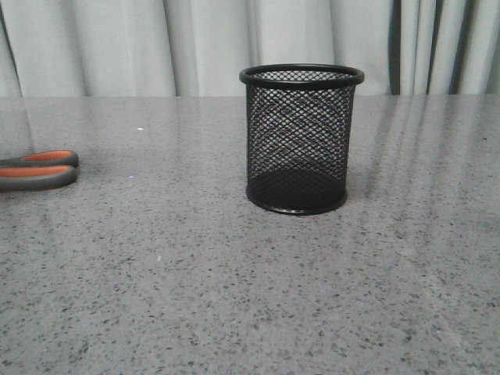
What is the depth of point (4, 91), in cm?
67.1
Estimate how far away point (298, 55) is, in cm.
64.4
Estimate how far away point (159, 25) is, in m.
0.631
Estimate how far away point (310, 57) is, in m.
0.639
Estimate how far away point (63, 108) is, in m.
0.677
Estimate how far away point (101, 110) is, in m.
0.721
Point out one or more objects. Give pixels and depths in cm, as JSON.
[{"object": "grey-white curtain", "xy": [65, 48], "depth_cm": 64.0}, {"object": "black mesh pen bucket", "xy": [299, 144], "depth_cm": 26.0}]
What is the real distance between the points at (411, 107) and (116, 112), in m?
0.542
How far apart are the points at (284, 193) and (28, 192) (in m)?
0.210
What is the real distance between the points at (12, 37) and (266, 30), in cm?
42.4
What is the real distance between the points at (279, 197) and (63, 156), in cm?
23.2
